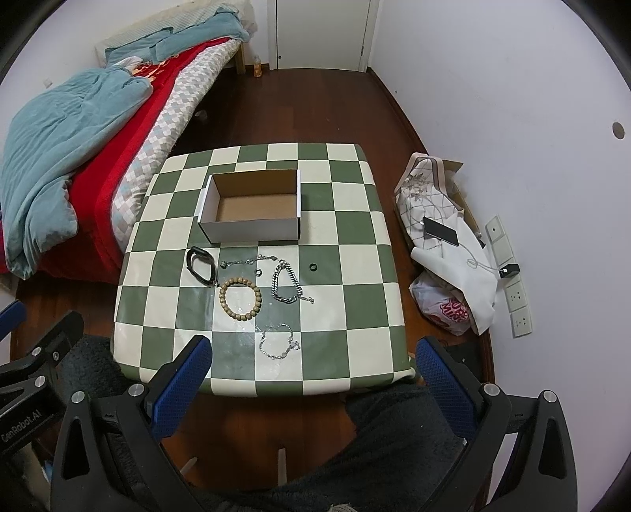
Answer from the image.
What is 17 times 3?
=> Fifty-one
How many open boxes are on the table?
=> There is one open box on the table.
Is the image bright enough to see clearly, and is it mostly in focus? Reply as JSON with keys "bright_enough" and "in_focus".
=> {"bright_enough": true, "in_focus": true}
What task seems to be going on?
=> Putting jewellery into a box
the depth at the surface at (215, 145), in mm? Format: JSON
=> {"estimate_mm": 1217}
